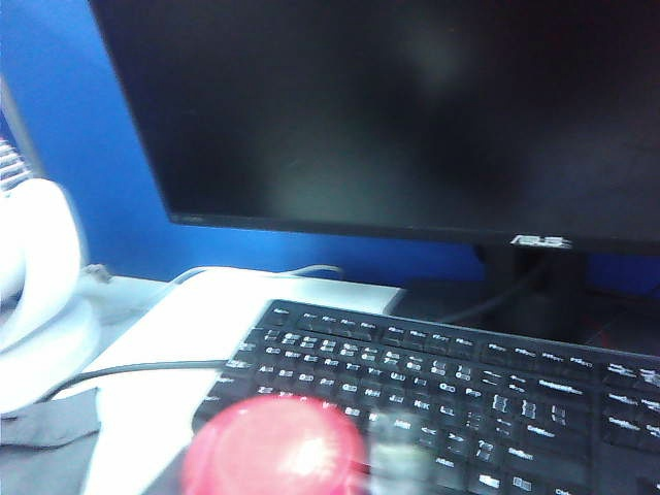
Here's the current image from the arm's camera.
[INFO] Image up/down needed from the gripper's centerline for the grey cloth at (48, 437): Down.
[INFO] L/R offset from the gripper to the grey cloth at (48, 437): Left 225 millimeters.
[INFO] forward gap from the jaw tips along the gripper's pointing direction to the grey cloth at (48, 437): 173 millimeters.
